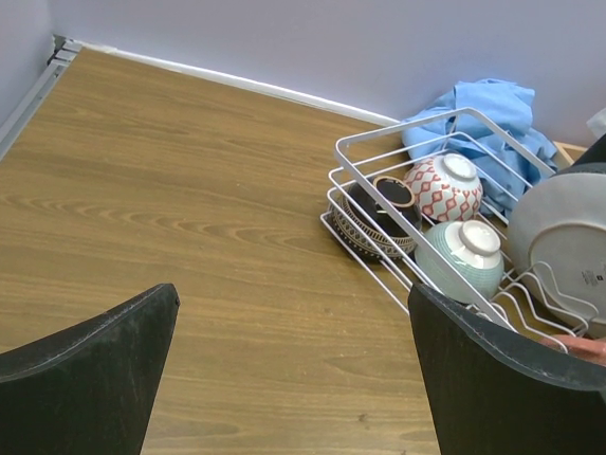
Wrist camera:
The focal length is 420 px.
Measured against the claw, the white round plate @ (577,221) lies right.
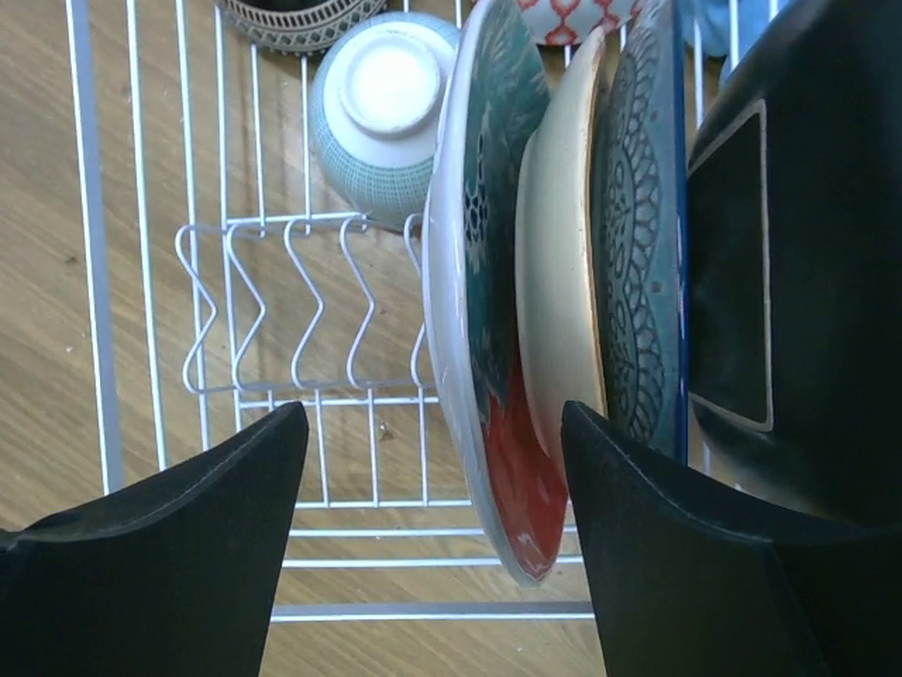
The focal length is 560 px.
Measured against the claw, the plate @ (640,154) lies right.
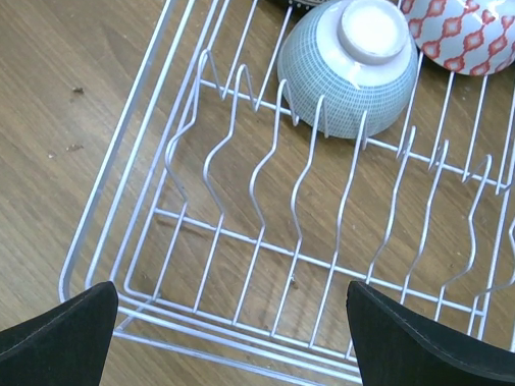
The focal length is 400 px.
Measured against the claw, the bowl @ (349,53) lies right.
